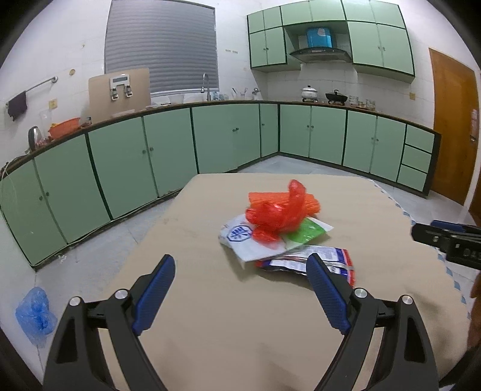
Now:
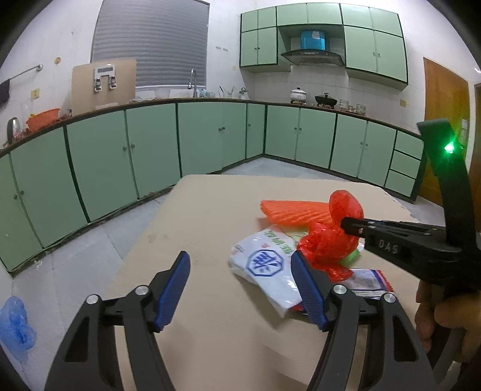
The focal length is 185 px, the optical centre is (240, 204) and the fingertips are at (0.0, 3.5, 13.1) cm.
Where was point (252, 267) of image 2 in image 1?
[230, 236]
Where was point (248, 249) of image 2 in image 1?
[231, 225]
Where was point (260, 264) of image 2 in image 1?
[235, 234]
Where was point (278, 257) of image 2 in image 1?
[249, 230]
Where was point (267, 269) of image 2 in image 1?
[239, 237]
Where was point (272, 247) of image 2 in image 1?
[247, 223]
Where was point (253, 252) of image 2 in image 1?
[233, 227]
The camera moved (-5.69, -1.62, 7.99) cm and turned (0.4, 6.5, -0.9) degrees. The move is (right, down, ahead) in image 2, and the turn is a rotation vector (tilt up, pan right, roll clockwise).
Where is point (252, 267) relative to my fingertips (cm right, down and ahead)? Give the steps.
In image 1: (230, 236)
Lens distortion: small
With the camera's turn undone = (230, 236) rotated by (-0.4, -6.5, 0.9) degrees = (208, 237)
Disparity in x = 208 - 252 = -44 px
Pixels from centre = 208 - 240 = -32 px
Depth = (focal length * move right - pixels from centre * move ahead) / disparity = (185 * (-5.69) - (-32) * 7.99) / (-44) = (-1052.65 - (-255.68)) / (-44) = -796.97 / (-44) = 18.1 cm
Right of the camera ~ 1.2 cm
Down from the camera ~ 6.3 cm
From the fingertips = (right, down, depth) - fingertips = (1.2, 6.3, 18.1) - (0.0, 3.5, 13.1) = (1.2, 2.8, 5.0) cm
Between the fingers? no
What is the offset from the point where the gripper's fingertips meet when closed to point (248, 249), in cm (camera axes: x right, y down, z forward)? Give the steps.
In image 1: (231, 225)
Lens distortion: small
With the camera's turn undone = (231, 225) rotated by (-0.4, -6.5, 0.9) degrees = (209, 226)
Disparity in x = 209 - 248 = -39 px
Pixels from centre = 209 - 240 = -31 px
Depth = (focal length * move right - pixels from centre * move ahead) / disparity = (185 * (-5.69) - (-31) * 7.99) / (-39) = (-1052.65 - (-247.69)) / (-39) = -804.96 / (-39) = 20.6 cm
Right of the camera = (x - centre x) * depth / focal length = (248 - 240) * 20.6 / 185 = 0.9 cm
Down from the camera = (y - centre y) * depth / focal length = (249 - 204) * 20.6 / 185 = 5.0 cm
From the fingertips = (right, down, depth) - fingertips = (0.9, 5.0, 20.6) - (0.0, 3.5, 13.1) = (0.9, 1.5, 7.5) cm
Between the fingers? no
